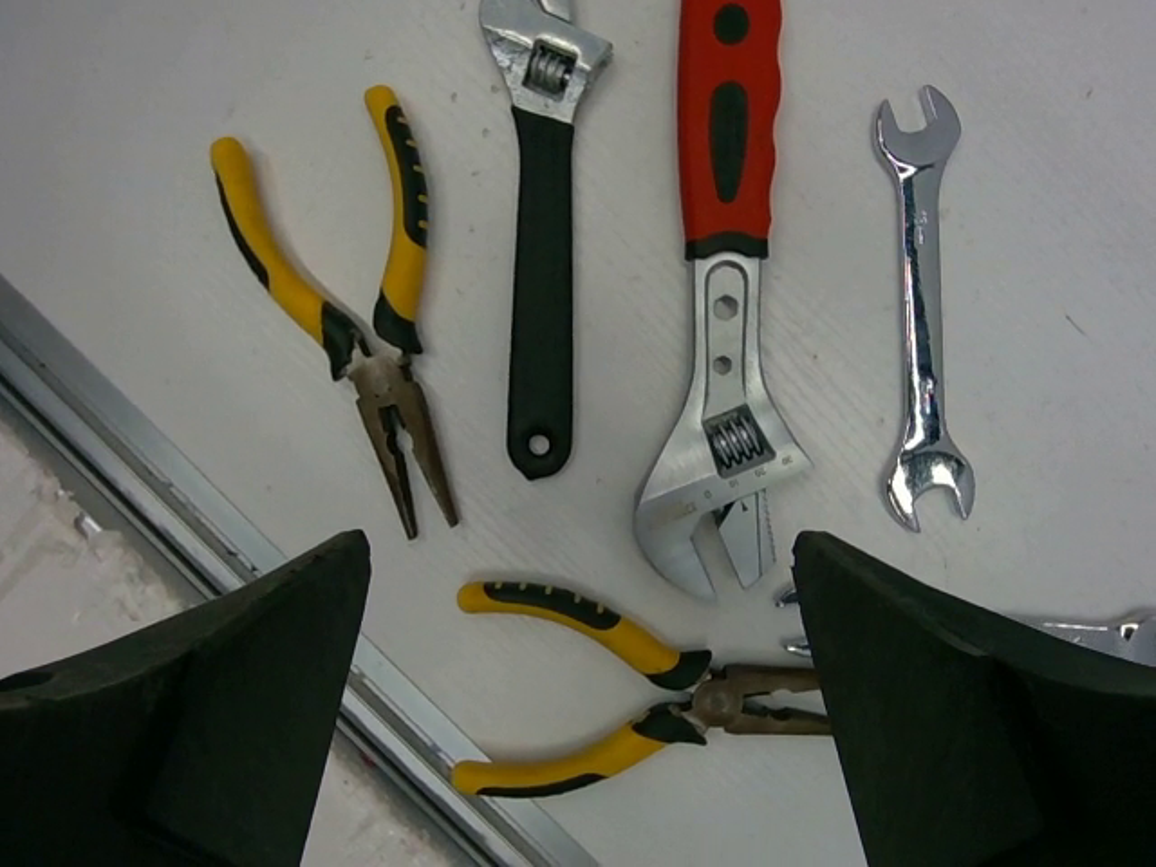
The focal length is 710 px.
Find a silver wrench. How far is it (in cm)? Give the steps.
Pixel: (922, 307)
Endpoints: (919, 129), (930, 488)
Size in pixels = sqrt((930 - 919)**2 + (488 - 129)**2) = 359 px
Real size ~ 12.9 cm
Distance = focal length * real size / size in pixels = 710 * 12.9 / 359 = 25.5 cm
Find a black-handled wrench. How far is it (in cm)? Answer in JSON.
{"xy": [539, 237], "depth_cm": 25.5}
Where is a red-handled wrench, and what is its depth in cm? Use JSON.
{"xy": [727, 271], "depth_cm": 24.9}
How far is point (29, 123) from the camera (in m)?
0.272
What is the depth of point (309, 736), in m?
0.118
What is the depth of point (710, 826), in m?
0.271
